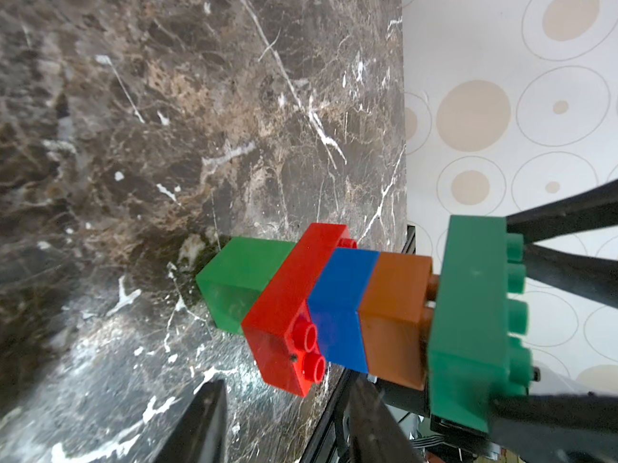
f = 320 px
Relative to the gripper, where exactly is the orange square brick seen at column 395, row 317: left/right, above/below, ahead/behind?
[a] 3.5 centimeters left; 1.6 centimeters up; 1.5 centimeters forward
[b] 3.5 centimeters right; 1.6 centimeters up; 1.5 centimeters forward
b
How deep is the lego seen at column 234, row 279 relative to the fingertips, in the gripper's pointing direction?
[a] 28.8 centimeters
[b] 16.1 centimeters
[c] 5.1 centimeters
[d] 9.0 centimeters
c
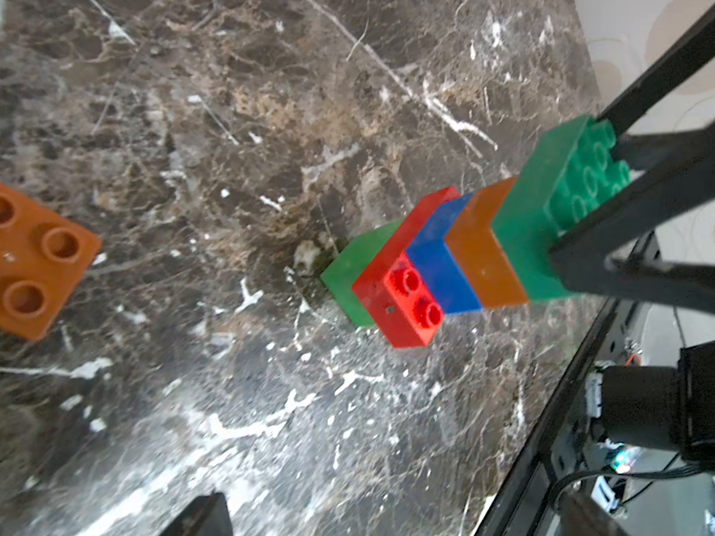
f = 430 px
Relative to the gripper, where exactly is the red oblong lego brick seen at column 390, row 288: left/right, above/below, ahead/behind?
0.0 centimeters left; 1.2 centimeters up; 7.7 centimeters forward
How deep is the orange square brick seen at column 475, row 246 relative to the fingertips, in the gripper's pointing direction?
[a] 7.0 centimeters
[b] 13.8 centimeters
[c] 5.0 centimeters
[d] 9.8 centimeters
a
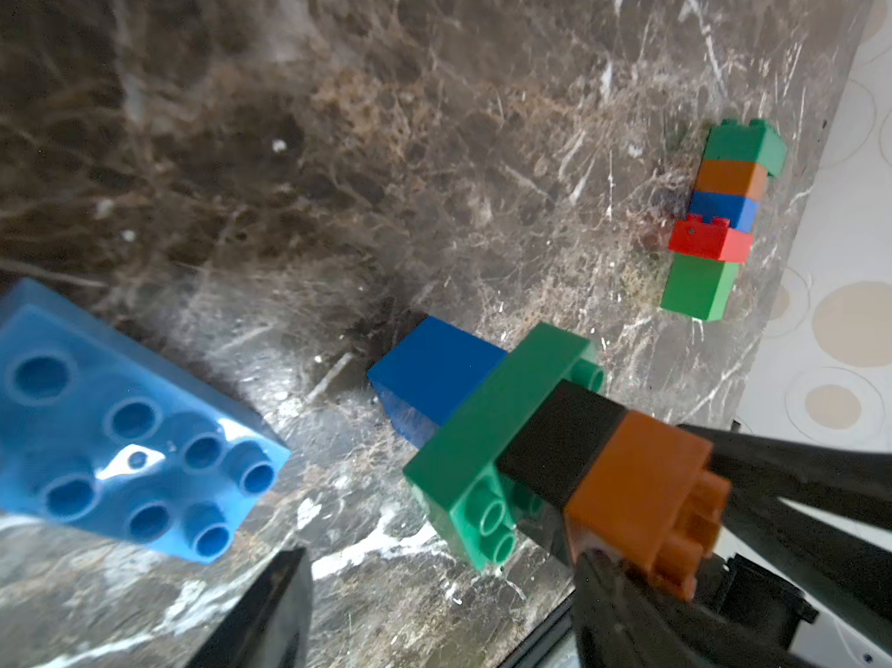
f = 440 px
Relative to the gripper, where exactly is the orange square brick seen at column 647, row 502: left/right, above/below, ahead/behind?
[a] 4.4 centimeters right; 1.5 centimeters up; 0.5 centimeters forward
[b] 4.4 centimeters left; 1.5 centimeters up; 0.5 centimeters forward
a
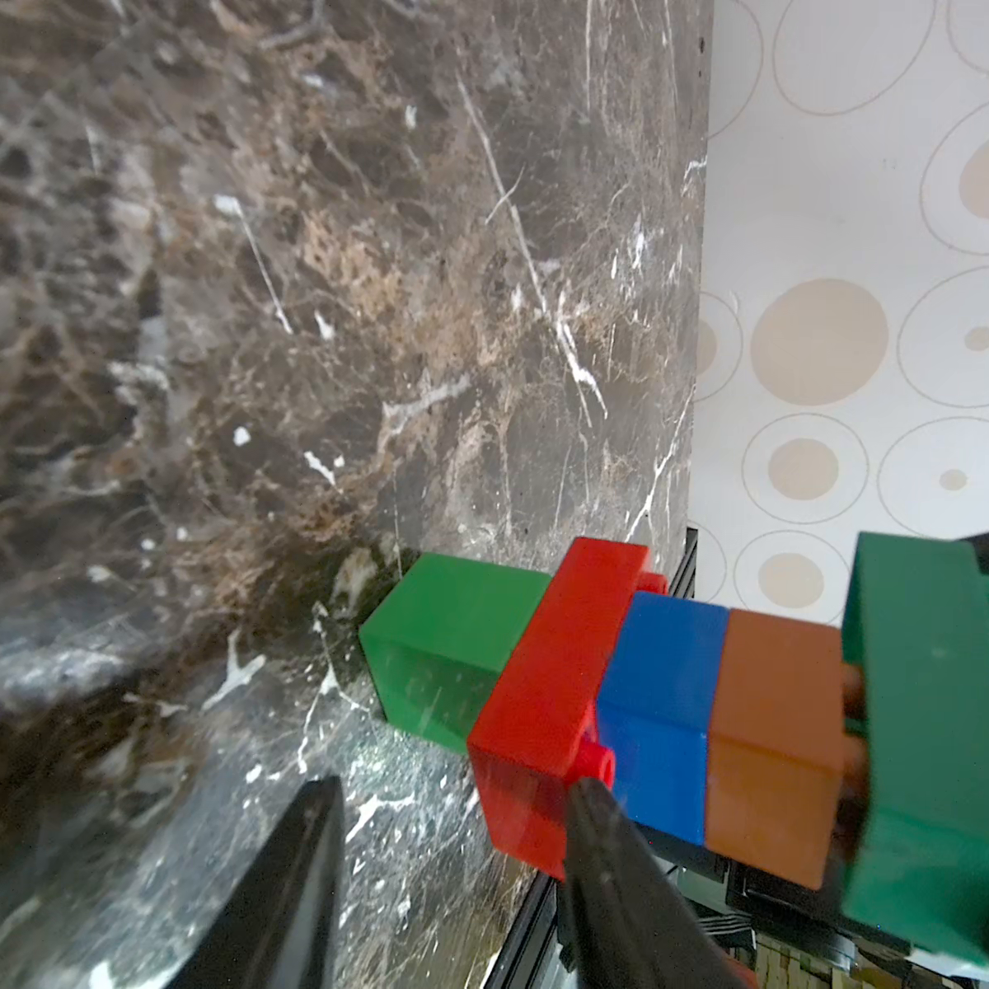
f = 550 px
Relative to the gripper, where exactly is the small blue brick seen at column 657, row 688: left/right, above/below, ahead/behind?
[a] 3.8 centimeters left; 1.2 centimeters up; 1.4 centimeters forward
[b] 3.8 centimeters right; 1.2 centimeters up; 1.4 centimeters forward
b
